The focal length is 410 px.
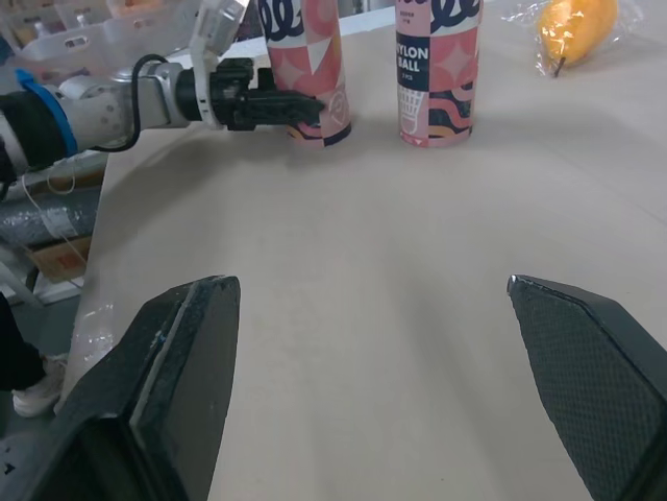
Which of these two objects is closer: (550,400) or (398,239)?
(550,400)

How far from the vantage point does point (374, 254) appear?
0.862 ft

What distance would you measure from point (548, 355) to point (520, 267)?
6.48 inches

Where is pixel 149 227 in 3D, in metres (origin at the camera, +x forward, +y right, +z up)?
(0.322, -0.146, 0.021)

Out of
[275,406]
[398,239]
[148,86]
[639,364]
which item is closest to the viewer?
[639,364]

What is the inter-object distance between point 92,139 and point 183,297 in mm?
347

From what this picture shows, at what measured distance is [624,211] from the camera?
0.26m

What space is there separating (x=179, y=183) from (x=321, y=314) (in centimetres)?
21.0

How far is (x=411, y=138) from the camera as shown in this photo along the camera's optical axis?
13.95 inches

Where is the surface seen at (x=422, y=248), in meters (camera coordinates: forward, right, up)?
(0.259, 0.056, 0.003)

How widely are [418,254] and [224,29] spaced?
24.9 centimetres

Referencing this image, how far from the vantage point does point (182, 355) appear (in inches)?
2.47

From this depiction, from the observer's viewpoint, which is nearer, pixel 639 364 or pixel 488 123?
pixel 639 364

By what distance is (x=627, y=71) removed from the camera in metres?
0.40

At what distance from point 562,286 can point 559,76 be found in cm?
42.5

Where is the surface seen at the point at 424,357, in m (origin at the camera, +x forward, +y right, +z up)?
(0.203, 0.045, -0.052)

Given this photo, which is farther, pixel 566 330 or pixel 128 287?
pixel 128 287

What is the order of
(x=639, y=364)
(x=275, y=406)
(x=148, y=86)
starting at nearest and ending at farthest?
1. (x=639, y=364)
2. (x=275, y=406)
3. (x=148, y=86)

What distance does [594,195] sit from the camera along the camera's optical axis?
275mm

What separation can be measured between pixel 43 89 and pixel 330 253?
27.6 centimetres

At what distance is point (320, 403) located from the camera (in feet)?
0.64

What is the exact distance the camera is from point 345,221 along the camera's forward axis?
0.956ft

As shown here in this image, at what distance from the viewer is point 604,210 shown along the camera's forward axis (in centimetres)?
26.3
